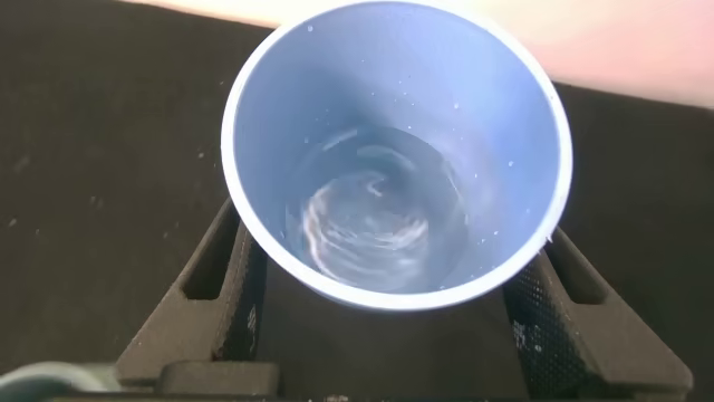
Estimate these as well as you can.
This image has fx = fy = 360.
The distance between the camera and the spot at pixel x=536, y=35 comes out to 12.2 inches.
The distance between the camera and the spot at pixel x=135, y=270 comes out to 10.2 inches.
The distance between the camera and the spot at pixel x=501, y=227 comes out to 4.2 inches.
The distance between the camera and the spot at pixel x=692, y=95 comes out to 12.8 inches.
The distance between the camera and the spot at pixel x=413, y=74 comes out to 4.7 inches.
